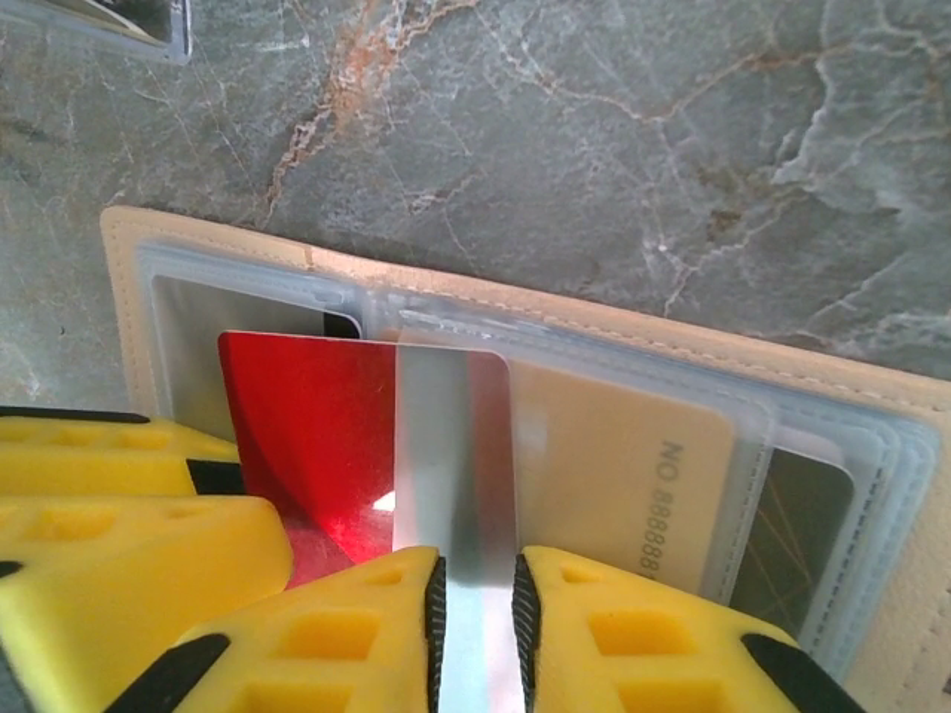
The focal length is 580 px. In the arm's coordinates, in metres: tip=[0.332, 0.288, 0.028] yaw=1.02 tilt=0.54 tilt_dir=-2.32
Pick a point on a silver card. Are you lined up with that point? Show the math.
Silver card: at (452, 461)
Going straight down, the gripper lands at: (494, 557)
Gap right in the picture ≈ -0.007 m
Gap up in the picture ≈ 0.017 m
Picture right, in the arm's axes = (cos(yaw), sin(yaw)) = (cos(1.02), sin(1.02)) = (0.523, 0.852)
Picture up, in the arm's axes = (-sin(yaw), cos(yaw)) = (-0.852, 0.523)
Move = gap right * picture right + gap up * picture up = -0.007 * (0.523, 0.852) + 0.017 * (-0.852, 0.523) = (-0.018, 0.003) m
Target = tip + move = (0.332, 0.288) + (-0.018, 0.003) = (0.314, 0.291) m
Length of the move = sqrt((-0.018)^2 + 0.003^2) = 0.018 m
Lined up (within 0.02 m)? 0.018 < 0.02, so yes
